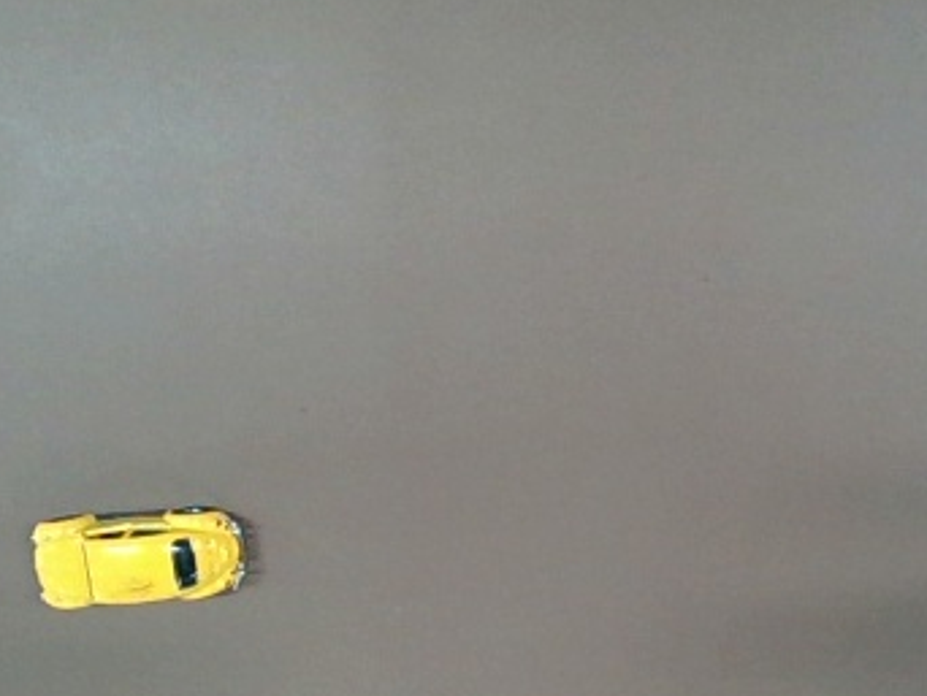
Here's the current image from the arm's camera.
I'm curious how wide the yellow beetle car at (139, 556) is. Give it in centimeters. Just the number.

5

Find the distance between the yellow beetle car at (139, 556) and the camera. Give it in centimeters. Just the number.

52

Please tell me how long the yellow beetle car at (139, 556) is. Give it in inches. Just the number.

4

